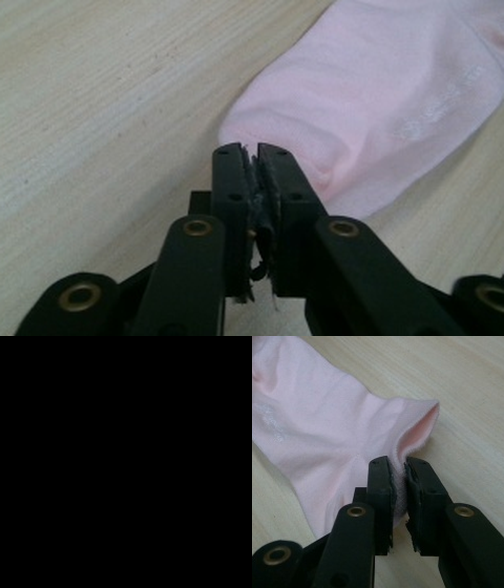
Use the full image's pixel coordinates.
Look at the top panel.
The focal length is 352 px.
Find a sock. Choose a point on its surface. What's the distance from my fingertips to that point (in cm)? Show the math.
Where the fingertips would meet: pixel (250, 176), depth ≈ 11.2 cm
Sock: pixel (401, 65), depth ≈ 14.2 cm
Forward = object depth − fingertip depth = 14.2 − 11.2 = 3.0 cm
Right of the fingertips ≈ 6.4 cm
Down from the fingertips ≈ -4.3 cm
Total distance = √(forward² + right² + down²) = √(3.0² + 6.4² + (-4.3)²) = 8.3 cm
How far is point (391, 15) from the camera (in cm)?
15.5
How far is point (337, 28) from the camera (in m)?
0.148
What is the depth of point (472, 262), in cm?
13.0
